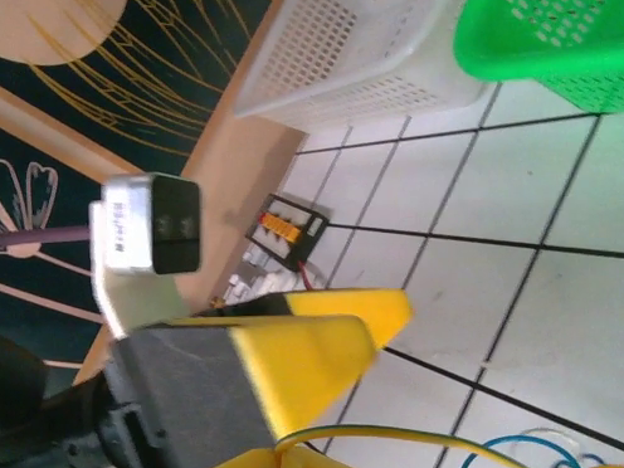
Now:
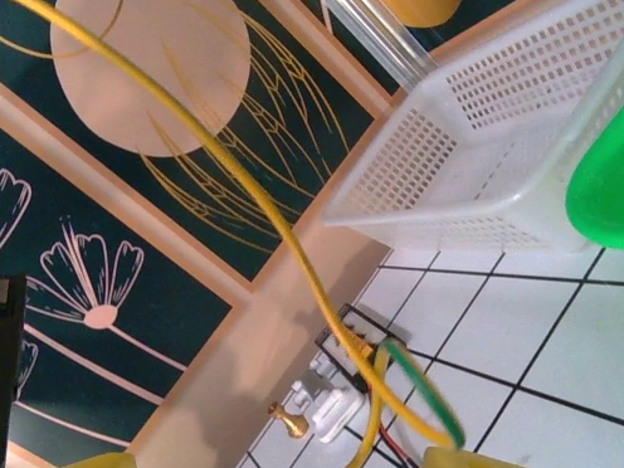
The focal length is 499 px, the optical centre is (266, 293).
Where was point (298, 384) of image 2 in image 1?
[235, 277]
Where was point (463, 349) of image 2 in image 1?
[380, 212]
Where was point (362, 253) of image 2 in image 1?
[280, 143]
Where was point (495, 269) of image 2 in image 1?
[402, 135]
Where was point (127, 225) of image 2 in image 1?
[31, 144]
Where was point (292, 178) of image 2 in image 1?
[197, 73]
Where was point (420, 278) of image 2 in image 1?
[336, 157]
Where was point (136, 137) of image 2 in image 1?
[21, 46]
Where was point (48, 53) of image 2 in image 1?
out of view
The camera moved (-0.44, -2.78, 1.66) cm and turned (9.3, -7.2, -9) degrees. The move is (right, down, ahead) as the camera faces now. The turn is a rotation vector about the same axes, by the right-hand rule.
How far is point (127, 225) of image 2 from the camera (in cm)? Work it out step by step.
In image 1: (31, 144)
Lens distortion: small
Corrected for the turn = (31, 144) rotated by (-9.3, 7.2, 9) degrees = (128, 206)
Shift in y = 206 − 225 = -19 px
Pixels from centre = 206 − 293 = -87 px
Depth = (focal length × move down − pixels from centre × move ahead) ÷ shift = (499 × (-2.78) − (-87) × 1.66) ÷ (-19) = (-1387.22 − (-144.42)) ÷ (-19) = -1242.8 ÷ (-19) = 65.4 cm
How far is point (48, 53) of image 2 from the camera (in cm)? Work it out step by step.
In image 1: out of view, so can't triangulate
Estimated depth ≈ 60.1 cm
